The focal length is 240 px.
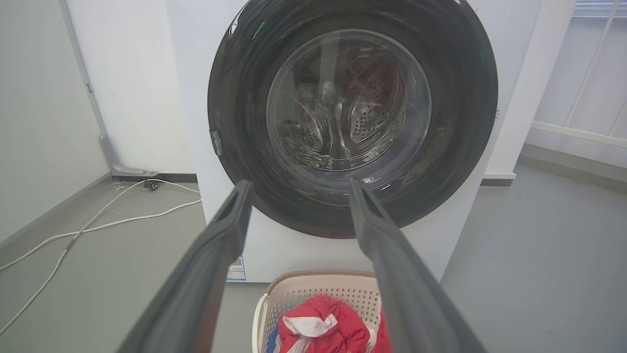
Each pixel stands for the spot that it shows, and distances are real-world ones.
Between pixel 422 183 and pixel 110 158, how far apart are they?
1.328m

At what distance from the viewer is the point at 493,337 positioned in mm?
557

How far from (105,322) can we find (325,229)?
1.982 ft

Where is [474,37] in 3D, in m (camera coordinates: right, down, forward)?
(0.240, -0.198, 0.344)

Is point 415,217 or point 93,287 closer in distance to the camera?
point 415,217

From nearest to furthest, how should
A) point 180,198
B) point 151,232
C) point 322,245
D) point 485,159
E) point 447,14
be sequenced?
point 447,14
point 485,159
point 322,245
point 151,232
point 180,198

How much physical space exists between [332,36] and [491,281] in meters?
0.816

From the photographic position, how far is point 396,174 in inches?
19.57

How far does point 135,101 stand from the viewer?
39.64 inches

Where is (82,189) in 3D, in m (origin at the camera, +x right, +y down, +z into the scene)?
(-0.964, 0.077, 0.971)

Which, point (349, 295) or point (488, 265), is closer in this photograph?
point (349, 295)

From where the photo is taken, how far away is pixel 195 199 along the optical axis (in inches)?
41.68

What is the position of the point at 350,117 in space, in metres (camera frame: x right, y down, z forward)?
(0.079, -0.108, 0.490)

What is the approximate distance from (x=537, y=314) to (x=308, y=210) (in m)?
0.693

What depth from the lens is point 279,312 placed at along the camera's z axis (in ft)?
1.729

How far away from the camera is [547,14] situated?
2.825ft

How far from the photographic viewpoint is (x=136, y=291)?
65.5 cm

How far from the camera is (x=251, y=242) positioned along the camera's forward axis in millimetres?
583

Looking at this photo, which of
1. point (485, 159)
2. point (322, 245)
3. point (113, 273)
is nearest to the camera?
point (485, 159)

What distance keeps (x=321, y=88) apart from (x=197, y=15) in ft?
0.770

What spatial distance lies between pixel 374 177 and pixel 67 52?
1.224 m

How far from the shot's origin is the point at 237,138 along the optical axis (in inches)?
17.27

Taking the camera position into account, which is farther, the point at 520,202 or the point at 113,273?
the point at 520,202
